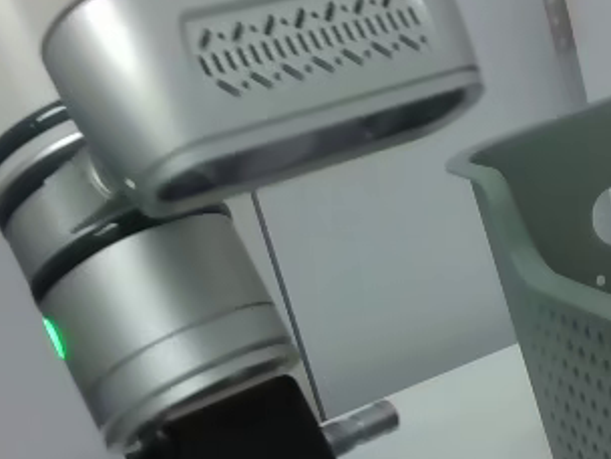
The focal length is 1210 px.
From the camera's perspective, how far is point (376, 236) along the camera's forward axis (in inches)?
35.11

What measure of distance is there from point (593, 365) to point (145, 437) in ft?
0.56

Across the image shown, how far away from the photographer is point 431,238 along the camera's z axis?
0.90 meters

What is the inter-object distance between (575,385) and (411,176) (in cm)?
45.0

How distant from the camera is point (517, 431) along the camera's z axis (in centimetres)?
72.5

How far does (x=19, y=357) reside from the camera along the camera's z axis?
0.84 meters

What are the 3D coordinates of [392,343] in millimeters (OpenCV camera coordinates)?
(66, 85, 910)

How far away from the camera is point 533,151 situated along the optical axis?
0.53 m

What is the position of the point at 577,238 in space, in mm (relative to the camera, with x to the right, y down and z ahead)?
(121, 4, 542)

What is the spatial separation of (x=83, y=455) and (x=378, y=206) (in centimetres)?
27.8

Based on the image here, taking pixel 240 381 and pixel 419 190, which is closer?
pixel 240 381

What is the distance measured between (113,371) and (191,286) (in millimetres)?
31

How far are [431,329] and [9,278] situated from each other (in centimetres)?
31.0

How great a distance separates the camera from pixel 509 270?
1.534 ft

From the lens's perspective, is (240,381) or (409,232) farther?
(409,232)

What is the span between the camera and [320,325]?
0.90m

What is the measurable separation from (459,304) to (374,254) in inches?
3.03

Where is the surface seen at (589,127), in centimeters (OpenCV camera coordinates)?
(12.4, -4.4, 53.6)

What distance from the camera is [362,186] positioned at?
883 mm

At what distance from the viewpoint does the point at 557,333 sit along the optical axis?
0.45 metres
